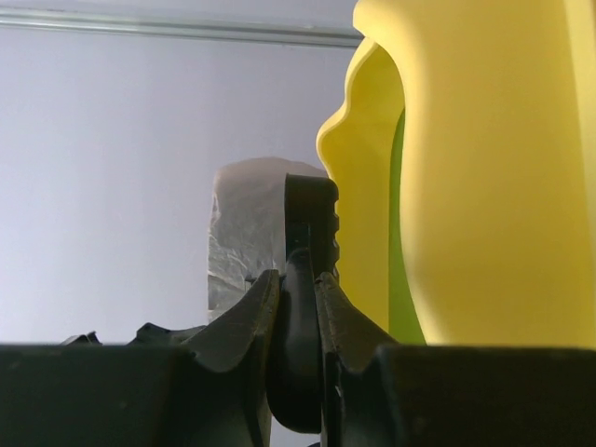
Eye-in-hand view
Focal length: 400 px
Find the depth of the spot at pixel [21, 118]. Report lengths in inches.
~33.1 in
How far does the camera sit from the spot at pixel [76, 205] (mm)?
~860 mm
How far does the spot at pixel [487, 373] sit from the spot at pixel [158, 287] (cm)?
~91.6 cm
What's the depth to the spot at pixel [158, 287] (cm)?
~88.2 cm
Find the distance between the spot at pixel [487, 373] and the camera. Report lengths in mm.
~32 mm
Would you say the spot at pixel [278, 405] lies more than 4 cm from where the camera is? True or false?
true
